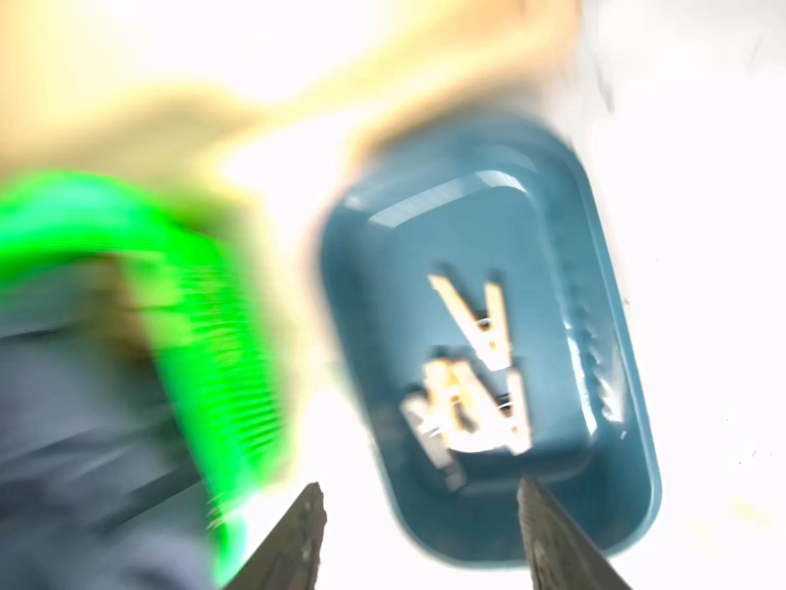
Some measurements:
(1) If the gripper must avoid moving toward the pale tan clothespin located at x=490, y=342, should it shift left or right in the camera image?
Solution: left
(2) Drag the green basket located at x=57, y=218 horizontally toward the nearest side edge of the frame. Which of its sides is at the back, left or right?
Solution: right
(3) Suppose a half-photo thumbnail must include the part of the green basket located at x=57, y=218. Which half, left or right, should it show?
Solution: left
